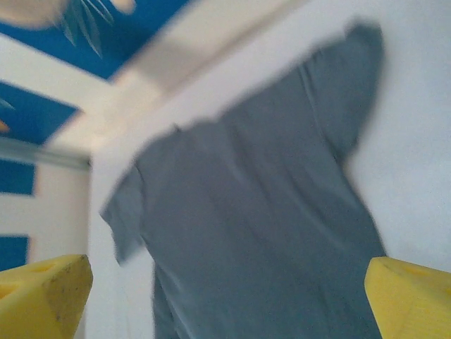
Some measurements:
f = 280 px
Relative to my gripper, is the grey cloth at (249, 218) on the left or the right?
My answer: right.
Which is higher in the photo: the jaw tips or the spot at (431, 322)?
The jaw tips are higher in the photo.
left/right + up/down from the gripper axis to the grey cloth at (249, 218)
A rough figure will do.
Move the gripper 37 mm right and 200 mm down.
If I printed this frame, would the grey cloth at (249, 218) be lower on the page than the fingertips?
No.
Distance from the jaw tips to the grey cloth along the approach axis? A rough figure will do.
That'd be 296 mm.
